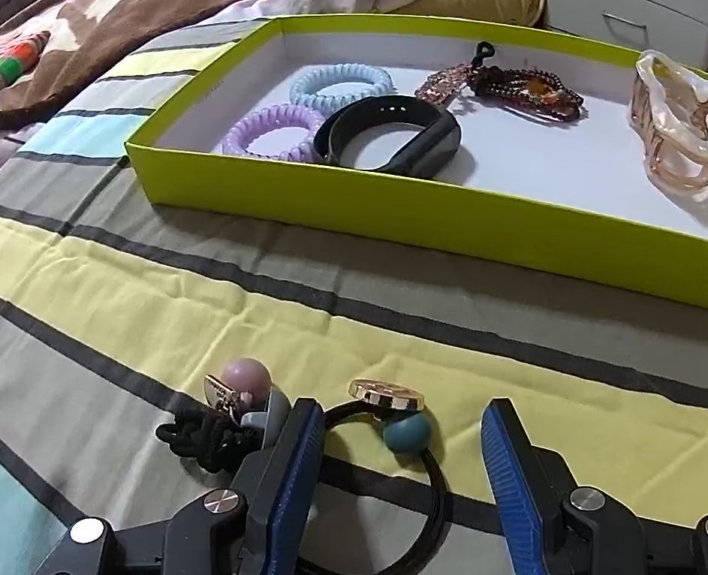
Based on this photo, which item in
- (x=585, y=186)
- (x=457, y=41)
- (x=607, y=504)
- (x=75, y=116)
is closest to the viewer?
(x=607, y=504)

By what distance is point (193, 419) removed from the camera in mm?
119

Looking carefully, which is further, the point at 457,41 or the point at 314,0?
the point at 314,0

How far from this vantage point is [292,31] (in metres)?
0.26

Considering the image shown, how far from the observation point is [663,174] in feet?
0.53

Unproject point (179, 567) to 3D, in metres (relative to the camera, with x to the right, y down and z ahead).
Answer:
(-0.029, 0.044, 0.060)

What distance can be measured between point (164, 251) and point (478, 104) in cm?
16.6

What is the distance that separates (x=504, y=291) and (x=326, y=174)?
71mm

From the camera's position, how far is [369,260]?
0.16 m

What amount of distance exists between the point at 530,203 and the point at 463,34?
0.516 feet

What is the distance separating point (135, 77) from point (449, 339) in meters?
0.33

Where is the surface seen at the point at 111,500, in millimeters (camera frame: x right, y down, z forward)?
(-77, 64, 118)

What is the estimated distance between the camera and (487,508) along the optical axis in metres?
0.11

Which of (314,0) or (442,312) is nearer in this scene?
(442,312)

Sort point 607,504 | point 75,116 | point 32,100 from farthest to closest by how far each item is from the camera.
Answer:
point 32,100, point 75,116, point 607,504

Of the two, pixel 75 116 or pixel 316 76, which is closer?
pixel 316 76

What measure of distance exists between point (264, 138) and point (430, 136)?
3.44 inches

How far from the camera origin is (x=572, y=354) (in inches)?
5.14

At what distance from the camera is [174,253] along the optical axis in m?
0.18

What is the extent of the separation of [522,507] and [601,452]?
5.3cm

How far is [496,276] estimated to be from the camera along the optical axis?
0.15 m

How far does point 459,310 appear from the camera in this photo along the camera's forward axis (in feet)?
0.48

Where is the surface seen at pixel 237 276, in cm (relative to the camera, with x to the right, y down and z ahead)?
(-4.3, -0.4, 16.6)
